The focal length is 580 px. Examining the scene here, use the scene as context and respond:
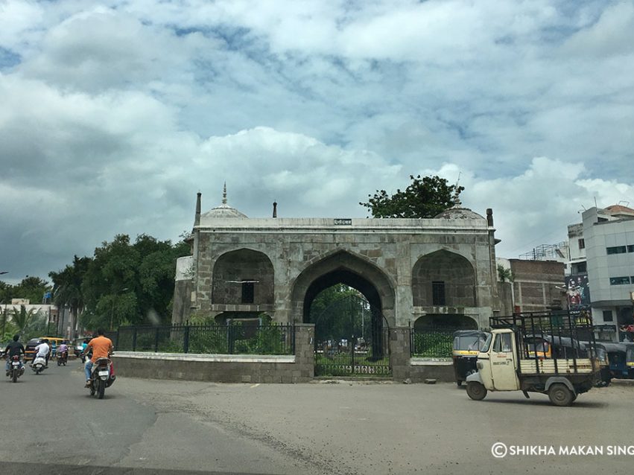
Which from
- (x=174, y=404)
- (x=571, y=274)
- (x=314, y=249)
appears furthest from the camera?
(x=571, y=274)

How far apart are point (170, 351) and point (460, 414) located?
10473 mm

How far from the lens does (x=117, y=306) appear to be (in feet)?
125

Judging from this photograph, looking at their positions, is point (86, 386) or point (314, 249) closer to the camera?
point (86, 386)

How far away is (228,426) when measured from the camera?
7.76 m

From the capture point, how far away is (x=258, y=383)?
52.1ft

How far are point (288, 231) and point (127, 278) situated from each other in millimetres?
17631

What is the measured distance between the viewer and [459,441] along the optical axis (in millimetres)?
6828

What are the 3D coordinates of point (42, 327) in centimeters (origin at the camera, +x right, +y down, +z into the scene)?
(-2884, 945, 5973)

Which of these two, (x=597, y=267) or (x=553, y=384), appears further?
(x=597, y=267)

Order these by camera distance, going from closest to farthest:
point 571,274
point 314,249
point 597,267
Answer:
point 314,249 → point 597,267 → point 571,274

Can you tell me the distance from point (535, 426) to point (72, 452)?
19.4 feet

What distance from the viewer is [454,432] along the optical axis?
7488 millimetres

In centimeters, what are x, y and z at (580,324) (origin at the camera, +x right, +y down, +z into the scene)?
(595, 196, 1324)

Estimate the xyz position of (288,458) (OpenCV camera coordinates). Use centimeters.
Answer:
(-29, 224, 584)

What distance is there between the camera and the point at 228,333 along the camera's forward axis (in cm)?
1664

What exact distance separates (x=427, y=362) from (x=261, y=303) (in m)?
11.9

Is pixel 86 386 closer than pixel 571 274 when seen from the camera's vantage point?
Yes

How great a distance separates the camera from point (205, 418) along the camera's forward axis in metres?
8.64

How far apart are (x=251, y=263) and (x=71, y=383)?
42.2 ft

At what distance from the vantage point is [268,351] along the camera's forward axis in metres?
16.6

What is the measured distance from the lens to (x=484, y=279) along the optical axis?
2585 centimetres

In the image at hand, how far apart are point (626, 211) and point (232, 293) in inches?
1838
